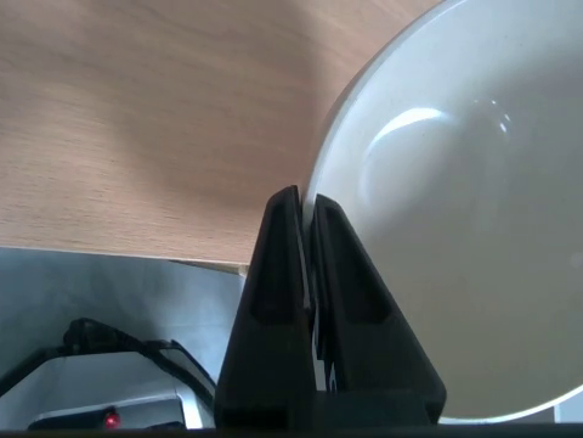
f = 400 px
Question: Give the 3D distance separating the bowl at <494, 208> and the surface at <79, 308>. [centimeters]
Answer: Roughly 88.5 cm.

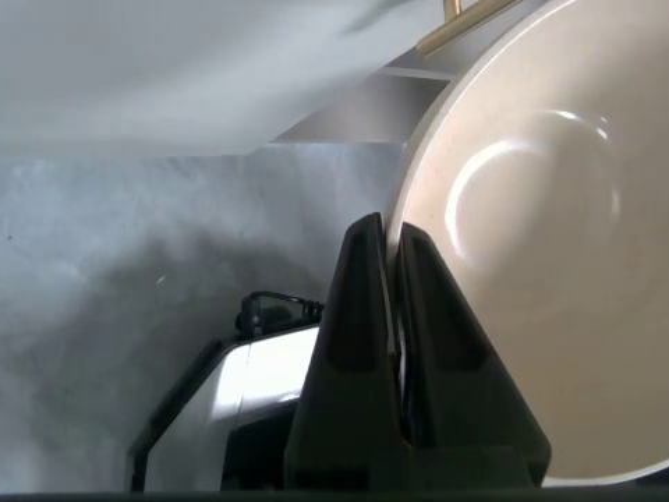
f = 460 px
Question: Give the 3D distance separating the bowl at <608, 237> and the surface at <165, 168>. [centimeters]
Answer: Roughly 66.3 cm.

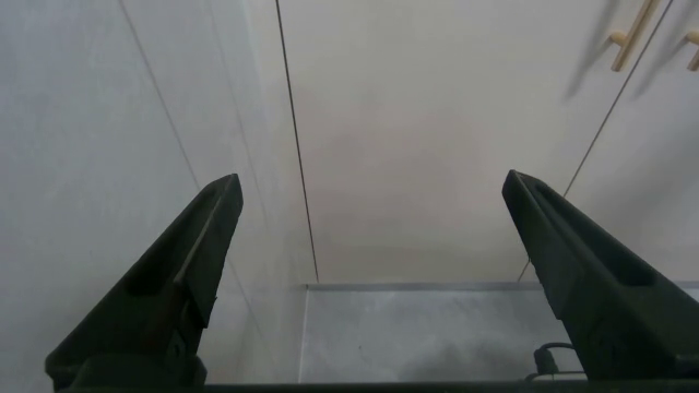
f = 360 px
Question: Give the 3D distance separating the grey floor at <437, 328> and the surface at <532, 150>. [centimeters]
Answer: Roughly 45.8 cm.

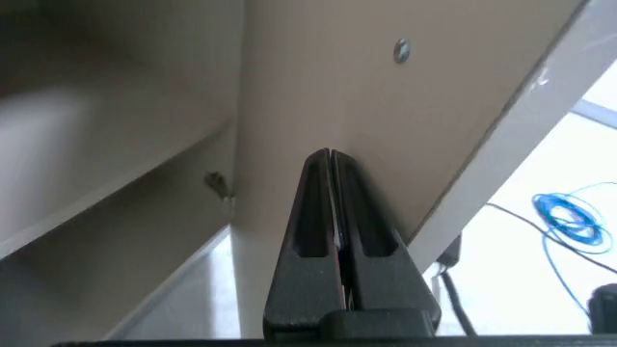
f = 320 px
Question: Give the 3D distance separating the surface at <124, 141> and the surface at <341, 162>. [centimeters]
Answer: Roughly 35.8 cm.

